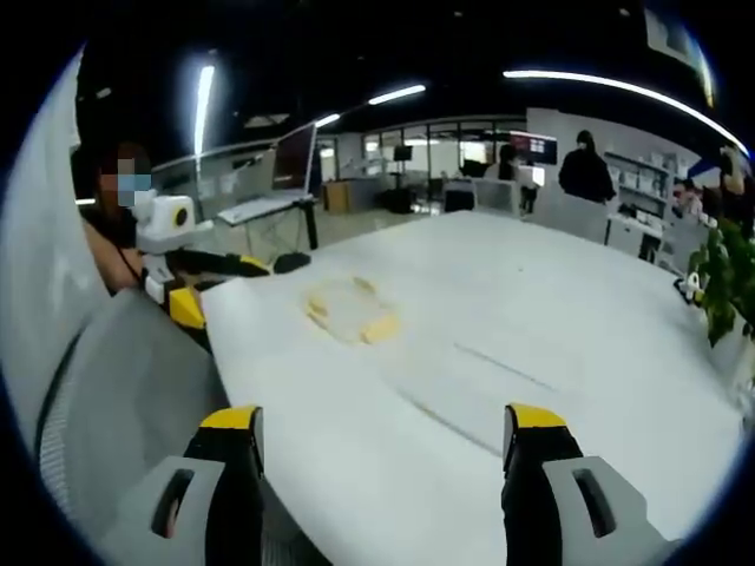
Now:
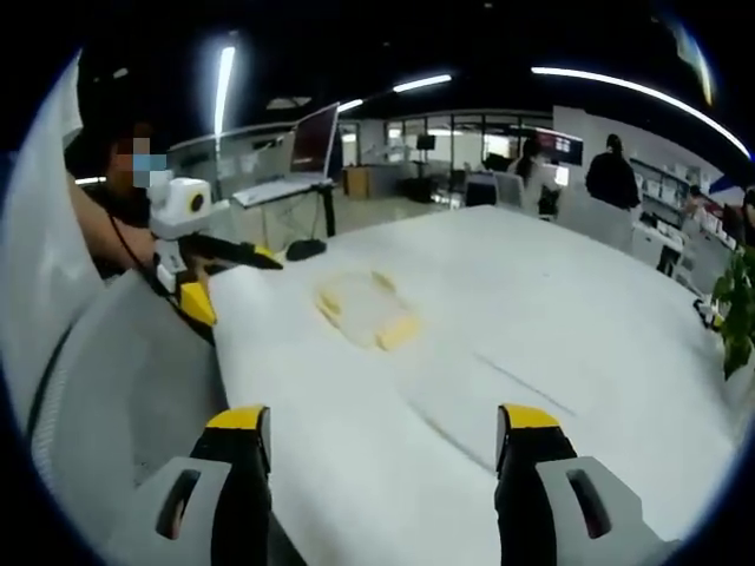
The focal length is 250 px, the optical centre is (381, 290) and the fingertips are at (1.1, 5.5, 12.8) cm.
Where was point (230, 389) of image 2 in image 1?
[229, 390]
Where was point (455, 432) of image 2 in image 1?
[444, 412]
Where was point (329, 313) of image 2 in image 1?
[316, 316]
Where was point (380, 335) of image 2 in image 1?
[365, 332]
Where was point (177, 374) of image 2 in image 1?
[179, 380]
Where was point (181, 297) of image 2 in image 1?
[170, 306]
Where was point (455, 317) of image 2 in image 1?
[435, 313]
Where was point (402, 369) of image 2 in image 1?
[388, 360]
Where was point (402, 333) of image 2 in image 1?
[385, 330]
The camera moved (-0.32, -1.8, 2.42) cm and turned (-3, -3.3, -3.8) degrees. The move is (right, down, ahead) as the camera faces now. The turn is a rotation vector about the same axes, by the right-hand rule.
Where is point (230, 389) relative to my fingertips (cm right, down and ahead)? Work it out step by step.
Match in image 1: (229, 390)
Lens distortion: large, but it has little effect on this depth
With the camera's turn undone = (229, 390) rotated by (3, 3.3, 3.8) degrees = (245, 363)
Parallax in y = 363 − 389 = -26 px
Pixels from centre = 363 − 290 = 73 px
Depth = (focal length × move down − pixels from centre × move ahead) ÷ parallax = (250 × (-1.8) − 73 × 2.42) ÷ (-26) = (-450 − 176.66) ÷ (-26) = -626.66 ÷ (-26) = 24.1 cm
Right of the camera ≈ -17.9 cm
Down from the camera ≈ 11.8 cm
From the fingertips = (right, down, depth) − fingertips = (-17.9, 11.8, 24.1) − (1.1, 5.5, 12.8) = (-19.0, 6.3, 11.3) cm
Between the fingers? no
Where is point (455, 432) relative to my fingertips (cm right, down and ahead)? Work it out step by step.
Match in image 1: (444, 412)
Lens distortion: too large to triangulate
Depth by eye ≈ 19.7 cm
Right of the camera ≈ 6.9 cm
Down from the camera ≈ 13.1 cm
From the fingertips = (right, down, depth) − fingertips = (6.9, 13.1, 19.7) − (1.1, 5.5, 12.8) = (5.8, 7.6, 6.9) cm
Between the fingers? no
